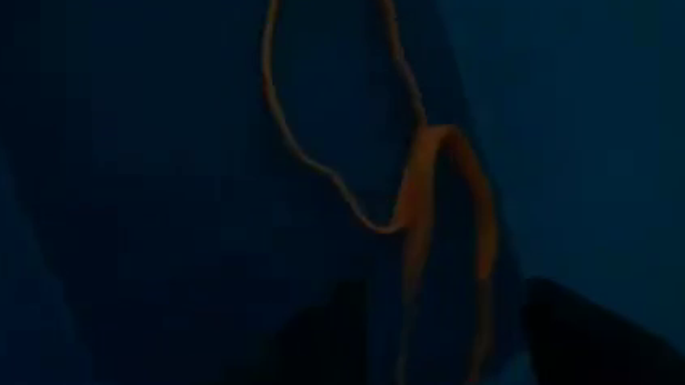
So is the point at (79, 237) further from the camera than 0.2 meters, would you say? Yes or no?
no
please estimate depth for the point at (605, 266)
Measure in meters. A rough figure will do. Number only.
0.15
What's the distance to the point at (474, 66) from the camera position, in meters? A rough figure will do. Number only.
0.14
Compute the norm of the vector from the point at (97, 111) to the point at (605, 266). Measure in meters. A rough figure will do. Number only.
0.14
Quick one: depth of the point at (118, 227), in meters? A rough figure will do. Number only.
0.12
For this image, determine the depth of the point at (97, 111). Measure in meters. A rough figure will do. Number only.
0.12
